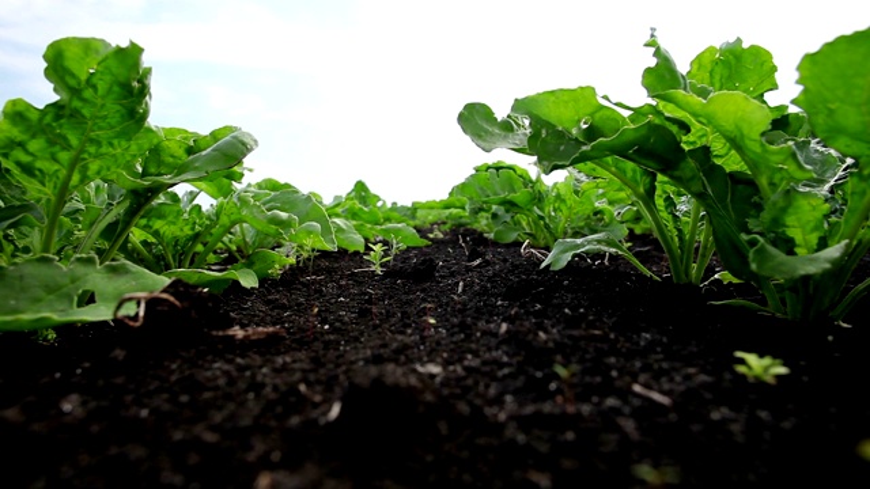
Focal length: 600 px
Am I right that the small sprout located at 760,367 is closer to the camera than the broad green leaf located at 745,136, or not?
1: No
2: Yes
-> 2: Yes
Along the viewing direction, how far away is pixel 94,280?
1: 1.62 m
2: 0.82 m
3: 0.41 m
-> 3: 0.41 m
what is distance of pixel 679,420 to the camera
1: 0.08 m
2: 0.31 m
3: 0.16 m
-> 2: 0.31 m
